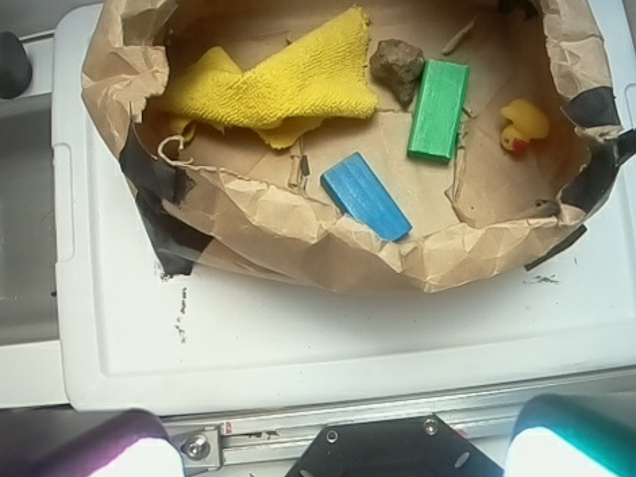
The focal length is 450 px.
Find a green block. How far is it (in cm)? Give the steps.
Pixel: (440, 93)
Opposite edges: (430, 157), (448, 63)
Apparent size = sqrt((448 - 430)^2 + (157 - 63)^2) = 96 px
Real size: about 6.1 cm
Depth = focal length * real size / apparent size = 450 * 6.1 / 96 = 28.6 cm
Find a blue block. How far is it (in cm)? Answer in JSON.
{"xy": [350, 181], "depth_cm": 28.2}
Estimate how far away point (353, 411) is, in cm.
28.0
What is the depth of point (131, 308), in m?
0.284
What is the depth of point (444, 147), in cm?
28.4
